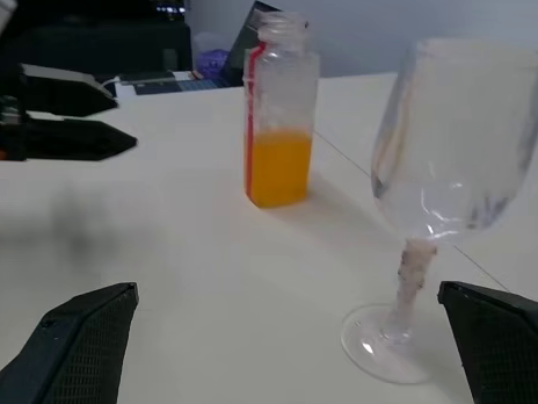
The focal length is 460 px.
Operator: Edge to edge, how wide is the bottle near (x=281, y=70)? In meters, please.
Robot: Roughly 0.060 m
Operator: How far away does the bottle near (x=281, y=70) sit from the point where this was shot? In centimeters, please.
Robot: Roughly 37.3 cm
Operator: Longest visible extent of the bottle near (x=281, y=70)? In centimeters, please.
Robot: Roughly 15.9 cm
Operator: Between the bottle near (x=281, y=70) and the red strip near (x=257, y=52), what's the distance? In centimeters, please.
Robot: Roughly 2.3 cm
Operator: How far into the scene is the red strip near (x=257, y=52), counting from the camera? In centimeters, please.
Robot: Roughly 36.8 cm
